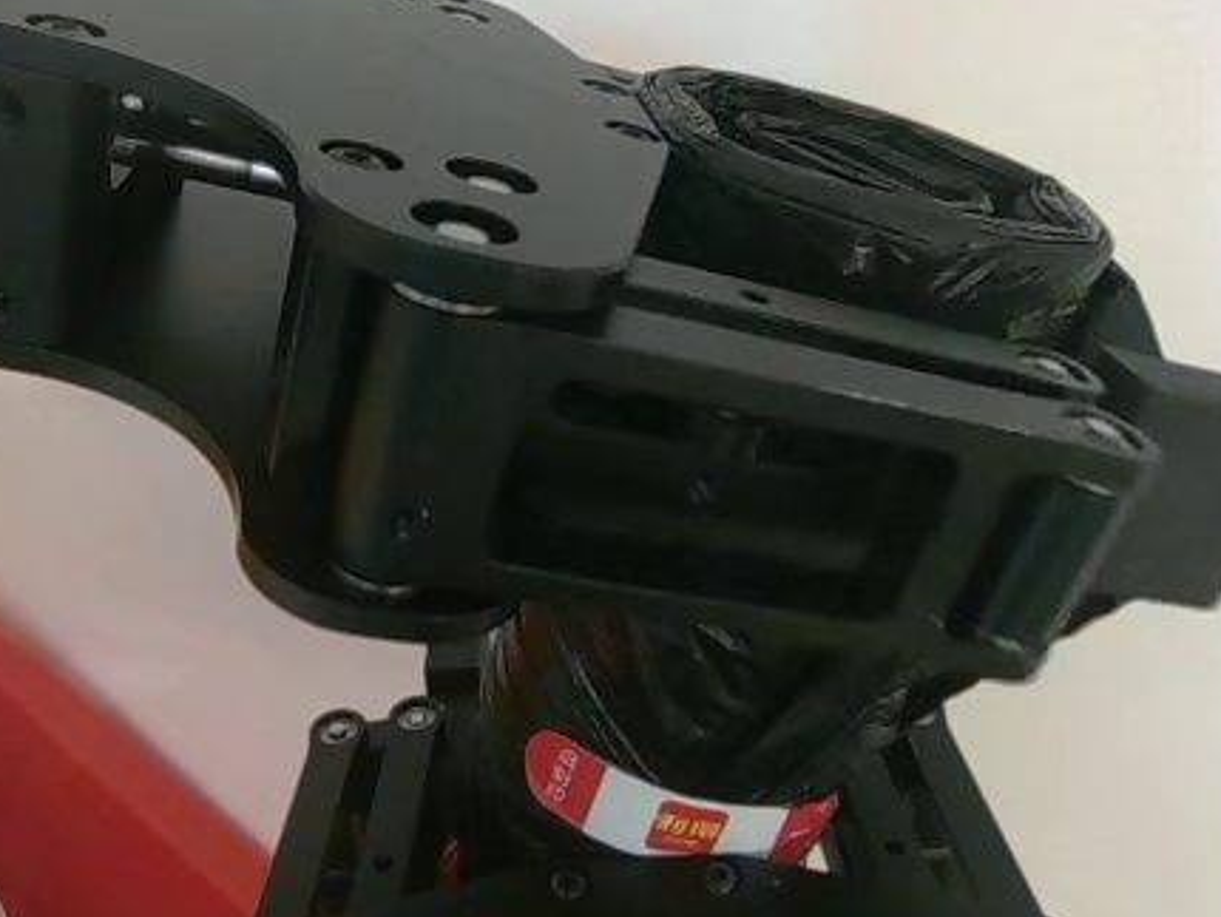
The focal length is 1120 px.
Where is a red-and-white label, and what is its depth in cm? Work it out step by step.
Position in the image: (611, 804)
Edges: (525, 777), (813, 843)
Size in the image = √((813 - 525)² + (843 - 777)²) = 295 px
Real size ≈ 3.2 cm
Depth = focal length · real size / size in the image = 1120 · 3.2 / 295 = 12.1 cm
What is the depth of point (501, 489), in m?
0.077
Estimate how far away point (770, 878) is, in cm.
11.2
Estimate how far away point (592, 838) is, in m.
0.117
